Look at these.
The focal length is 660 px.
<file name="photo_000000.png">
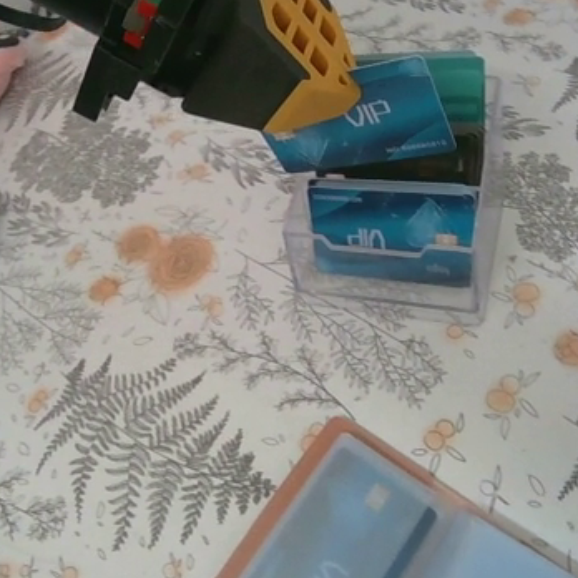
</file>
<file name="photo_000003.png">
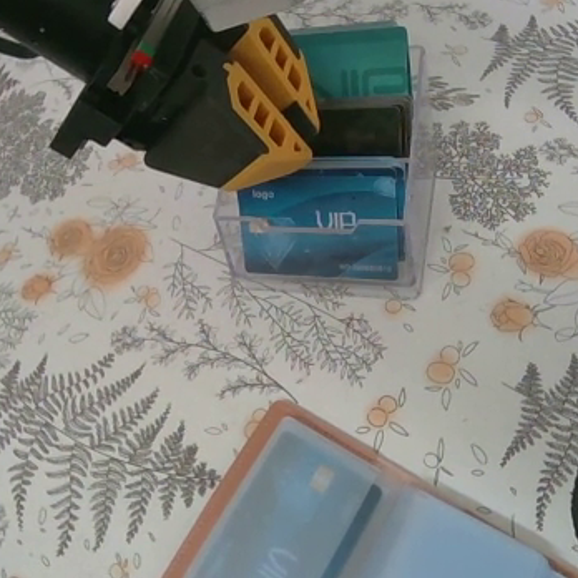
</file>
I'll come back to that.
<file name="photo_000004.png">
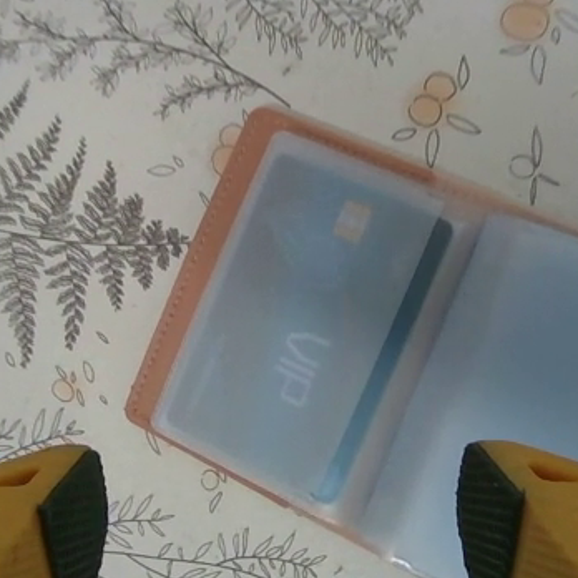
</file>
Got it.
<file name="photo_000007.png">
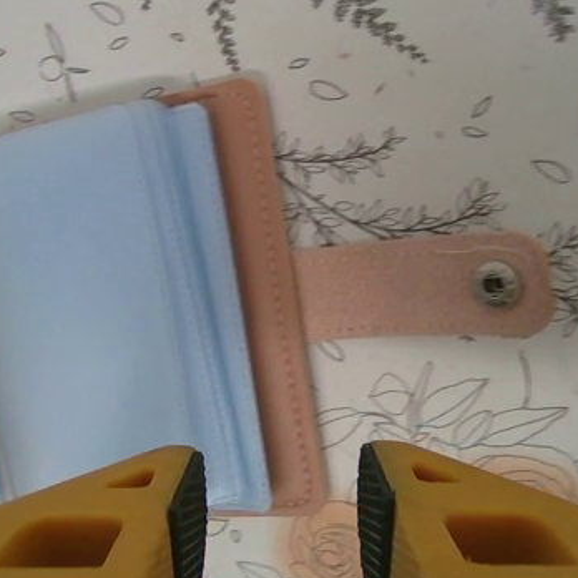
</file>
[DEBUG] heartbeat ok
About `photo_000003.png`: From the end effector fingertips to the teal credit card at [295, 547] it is 21.5 cm.
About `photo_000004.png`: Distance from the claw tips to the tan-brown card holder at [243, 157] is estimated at 11.9 cm.
